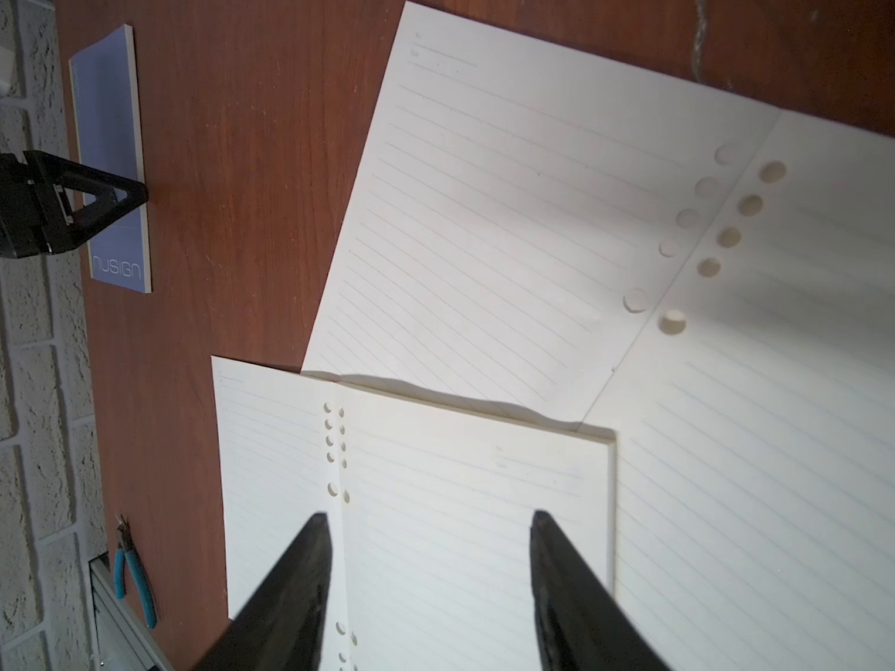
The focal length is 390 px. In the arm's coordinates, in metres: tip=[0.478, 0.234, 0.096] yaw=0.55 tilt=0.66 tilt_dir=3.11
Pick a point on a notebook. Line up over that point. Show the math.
Notebook: at (426, 481)
Going straight down, the gripper lands at: (546, 432)
Gap right in the picture: about -0.060 m
Gap up in the picture: about -0.039 m
Picture right, in the arm's axes = (cos(yaw), sin(yaw)) = (cos(0.55), sin(0.55)) = (0.853, 0.523)
Picture up, in the arm's axes = (-sin(yaw), cos(yaw)) = (-0.523, 0.853)
Move = gap right * picture right + gap up * picture up = -0.060 * (0.853, 0.523) + (-0.039) * (-0.523, 0.853) = (-0.031, -0.065) m
Target = tip + move = (0.478, 0.234) + (-0.031, -0.065) = (0.447, 0.169) m
Distance to move = sqrt((-0.031)^2 + (-0.065)^2) = 0.072 m
Lined up before the move (within 0.02 m)? 0.072 >= 0.02, so no
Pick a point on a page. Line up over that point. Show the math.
Page: at (806, 405)
Going straight down, the gripper lands at: (546, 432)
Gap right in the picture: about 0.076 m
Gap up in the picture: about 0.024 m
Picture right, in the arm's axes = (cos(yaw), sin(yaw)) = (cos(0.55), sin(0.55)) = (0.853, 0.523)
Picture up, in the arm's axes = (-sin(yaw), cos(yaw)) = (-0.523, 0.853)
Move = gap right * picture right + gap up * picture up = 0.076 * (0.853, 0.523) + 0.024 * (-0.523, 0.853) = (0.052, 0.060) m
Target = tip + move = (0.478, 0.234) + (0.052, 0.060) = (0.530, 0.294) m
Distance to move = sqrt(0.052^2 + 0.060^2) = 0.079 m
Lined up before the move (within 0.02 m)? 0.079 >= 0.02, so no
